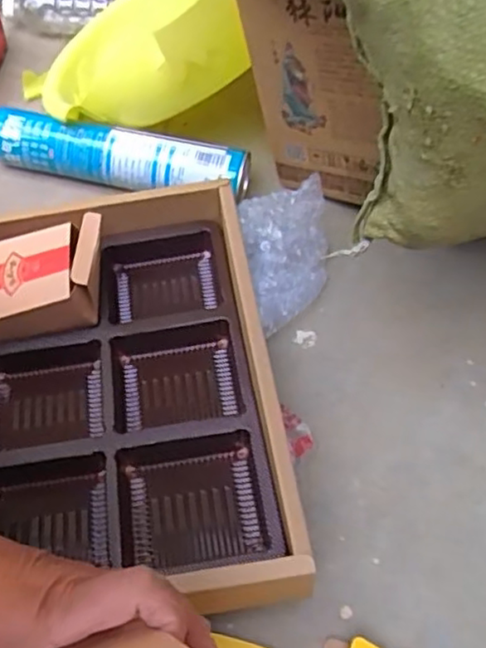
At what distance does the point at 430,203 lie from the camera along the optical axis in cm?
40.2

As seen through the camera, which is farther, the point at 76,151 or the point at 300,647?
the point at 76,151

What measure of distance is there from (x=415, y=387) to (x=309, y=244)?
0.574 feet

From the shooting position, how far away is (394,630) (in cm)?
51.3

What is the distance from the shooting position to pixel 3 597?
0.291 m

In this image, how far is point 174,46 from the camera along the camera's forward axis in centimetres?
61.5

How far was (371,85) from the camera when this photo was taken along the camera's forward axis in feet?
1.902

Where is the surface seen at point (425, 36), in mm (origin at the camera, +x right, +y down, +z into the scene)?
(88, -141, 323)

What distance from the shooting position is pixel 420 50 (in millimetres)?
328

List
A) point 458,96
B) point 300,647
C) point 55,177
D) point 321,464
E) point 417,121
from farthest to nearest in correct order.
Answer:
point 55,177, point 321,464, point 300,647, point 417,121, point 458,96

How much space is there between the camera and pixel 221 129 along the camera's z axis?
82.2 centimetres

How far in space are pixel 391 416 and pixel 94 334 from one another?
28.4cm

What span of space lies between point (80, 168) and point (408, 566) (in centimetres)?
51.8

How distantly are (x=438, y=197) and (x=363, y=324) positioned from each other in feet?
0.940

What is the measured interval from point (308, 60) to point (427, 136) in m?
0.271

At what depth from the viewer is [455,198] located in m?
0.392

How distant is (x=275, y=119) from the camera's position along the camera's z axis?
27.04 inches

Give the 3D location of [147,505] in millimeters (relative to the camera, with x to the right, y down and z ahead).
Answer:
(-79, 148, 524)

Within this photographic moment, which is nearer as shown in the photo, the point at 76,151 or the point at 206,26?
the point at 206,26

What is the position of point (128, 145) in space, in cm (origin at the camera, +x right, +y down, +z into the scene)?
(-12.8, -19.8, 70.9)

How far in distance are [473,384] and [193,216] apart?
0.314m

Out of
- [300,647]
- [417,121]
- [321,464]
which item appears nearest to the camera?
[417,121]

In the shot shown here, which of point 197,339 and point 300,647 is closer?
point 300,647
